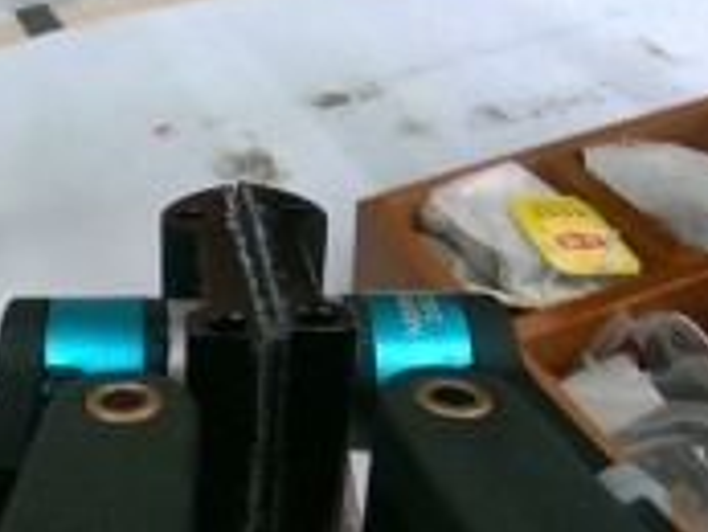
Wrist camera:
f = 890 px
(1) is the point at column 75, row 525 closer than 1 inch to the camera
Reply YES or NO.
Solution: NO.
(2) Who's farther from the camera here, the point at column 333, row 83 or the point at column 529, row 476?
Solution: The point at column 333, row 83.
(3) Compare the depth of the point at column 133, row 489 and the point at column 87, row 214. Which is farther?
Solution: The point at column 87, row 214.
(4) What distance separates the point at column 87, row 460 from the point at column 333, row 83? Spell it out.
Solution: Fifteen inches.
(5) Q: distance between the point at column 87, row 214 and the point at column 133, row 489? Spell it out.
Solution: Twelve inches.
